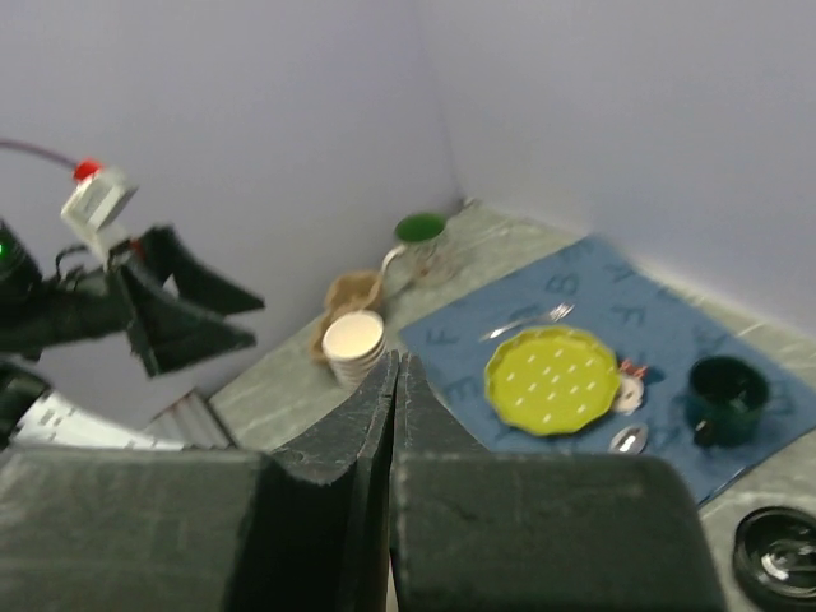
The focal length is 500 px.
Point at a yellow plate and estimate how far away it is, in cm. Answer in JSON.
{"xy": [551, 379], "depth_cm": 76.2}
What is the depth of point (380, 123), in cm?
97.8
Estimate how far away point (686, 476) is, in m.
0.619
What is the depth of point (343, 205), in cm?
99.5
